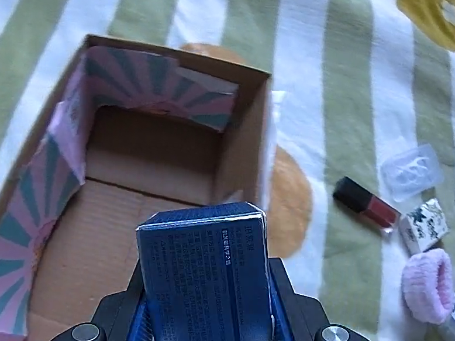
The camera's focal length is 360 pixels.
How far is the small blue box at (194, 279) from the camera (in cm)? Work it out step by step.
Real span ≈ 3.4 cm
Opposite edges: (144, 286), (267, 271)
Apparent span = √((267 - 144)² + (286 - 271)²) = 124 px
Distance from the camera = focal length · real span / apparent span = 360 · 3.4 / 124 = 9.9 cm
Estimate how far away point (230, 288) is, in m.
0.095
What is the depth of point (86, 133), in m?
0.337
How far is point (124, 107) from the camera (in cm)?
36.8
